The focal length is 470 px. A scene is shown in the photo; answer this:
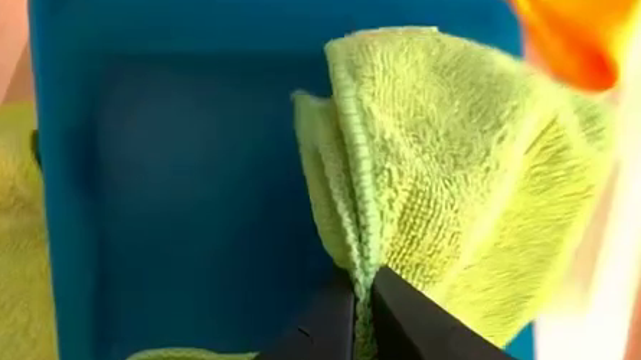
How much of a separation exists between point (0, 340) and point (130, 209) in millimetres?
89

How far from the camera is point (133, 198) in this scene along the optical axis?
160 mm

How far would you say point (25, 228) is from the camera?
192mm

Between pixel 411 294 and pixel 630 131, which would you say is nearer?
pixel 411 294

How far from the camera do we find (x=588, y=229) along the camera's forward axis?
11.91 inches

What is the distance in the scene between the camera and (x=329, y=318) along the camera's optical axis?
0.248ft

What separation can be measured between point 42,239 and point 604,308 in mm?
331

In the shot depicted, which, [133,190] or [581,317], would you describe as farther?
[581,317]

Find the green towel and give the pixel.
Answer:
(454, 162)

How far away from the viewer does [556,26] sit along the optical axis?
0.29 meters

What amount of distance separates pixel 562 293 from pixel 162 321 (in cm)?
24.8

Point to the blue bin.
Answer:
[180, 205]

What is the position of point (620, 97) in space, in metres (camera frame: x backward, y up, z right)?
(-0.314, 0.054, 0.198)

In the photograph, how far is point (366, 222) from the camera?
9.9cm

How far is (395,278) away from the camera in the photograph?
9.5 cm

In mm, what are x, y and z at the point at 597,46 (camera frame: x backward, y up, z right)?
(-293, 82, 170)

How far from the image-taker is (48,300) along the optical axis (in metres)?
0.19
